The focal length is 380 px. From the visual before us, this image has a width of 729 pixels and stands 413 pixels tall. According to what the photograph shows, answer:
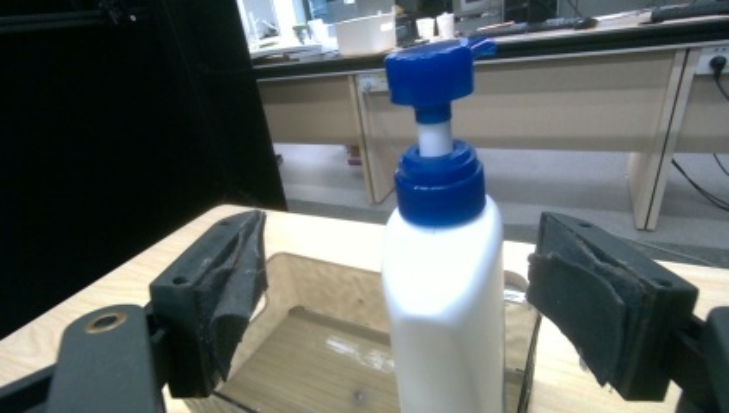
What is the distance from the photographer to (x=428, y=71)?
122mm

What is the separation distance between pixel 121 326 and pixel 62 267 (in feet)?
4.73

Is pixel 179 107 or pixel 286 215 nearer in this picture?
pixel 286 215

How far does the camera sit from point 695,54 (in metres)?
1.14

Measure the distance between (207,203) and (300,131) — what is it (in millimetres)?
641

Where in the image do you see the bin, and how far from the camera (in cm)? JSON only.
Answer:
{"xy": [286, 262], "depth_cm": 40.3}

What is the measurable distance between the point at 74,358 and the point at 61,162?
4.587ft

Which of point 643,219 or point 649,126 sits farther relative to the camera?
point 643,219

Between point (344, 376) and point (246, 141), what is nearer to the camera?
point (344, 376)

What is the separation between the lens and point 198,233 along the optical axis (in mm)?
641

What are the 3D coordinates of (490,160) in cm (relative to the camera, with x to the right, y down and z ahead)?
(77.3, -27.7, 227.7)

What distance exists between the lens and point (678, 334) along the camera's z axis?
0.219 ft

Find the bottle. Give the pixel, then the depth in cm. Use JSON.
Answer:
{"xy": [442, 293], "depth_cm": 13.0}

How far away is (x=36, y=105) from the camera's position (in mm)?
1063

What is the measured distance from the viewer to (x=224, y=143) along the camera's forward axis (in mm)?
1534

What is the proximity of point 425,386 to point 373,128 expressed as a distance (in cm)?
171.7

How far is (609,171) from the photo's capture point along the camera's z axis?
6.376 ft

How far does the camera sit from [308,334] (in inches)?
15.48

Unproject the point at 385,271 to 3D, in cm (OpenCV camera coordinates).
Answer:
(0.8, 2.5, 14.4)
